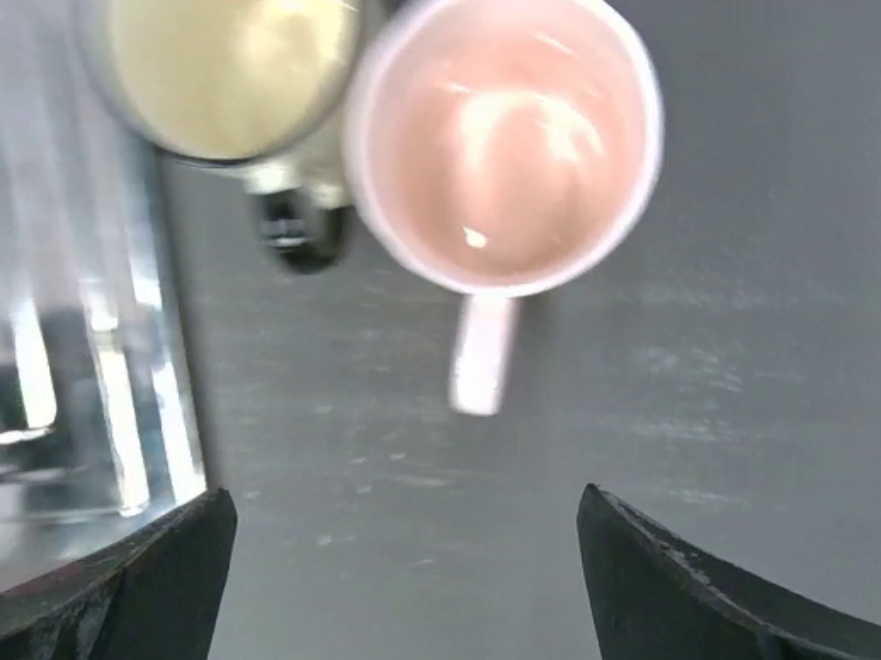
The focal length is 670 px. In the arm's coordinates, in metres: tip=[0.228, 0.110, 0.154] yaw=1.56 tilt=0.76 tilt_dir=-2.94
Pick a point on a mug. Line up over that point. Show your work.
Mug: at (504, 116)
Spot straight below the gripper: (476, 413)
Error right in the image: about 0.010 m
Error up in the image: about 0.122 m
Image right, in the arm's axes = (cos(yaw), sin(yaw)) = (cos(1.56), sin(1.56)) = (0.011, 1.000)
Image up, in the arm's axes = (-sin(yaw), cos(yaw)) = (-1.000, 0.011)
Move = error right * image right + error up * image up = 0.010 * (0.011, 1.000) + 0.122 * (-1.000, 0.011) = (-0.122, 0.011) m
New position = tip + move = (0.228, 0.110) + (-0.122, 0.011) = (0.106, 0.121) m
Length of the move = sqrt((-0.122)^2 + 0.011^2) = 0.122 m
Lined up before the move (within 0.02 m)? 0.122 >= 0.02, so no
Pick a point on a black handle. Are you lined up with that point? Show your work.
Black handle: at (300, 232)
Spot straight below the gripper: (476, 413)
Error right in the image: about -0.053 m
Error up in the image: about 0.069 m
Image right, in the arm's axes = (cos(yaw), sin(yaw)) = (cos(1.56), sin(1.56)) = (0.011, 1.000)
Image up, in the arm's axes = (-sin(yaw), cos(yaw)) = (-1.000, 0.011)
Move = error right * image right + error up * image up = -0.053 * (0.011, 1.000) + 0.069 * (-1.000, 0.011) = (-0.070, -0.052) m
New position = tip + move = (0.228, 0.110) + (-0.070, -0.052) = (0.158, 0.058) m
Length of the move = sqrt((-0.070)^2 + (-0.052)^2) = 0.087 m
Lined up (within 0.02 m)? 0.087 >= 0.02, so no
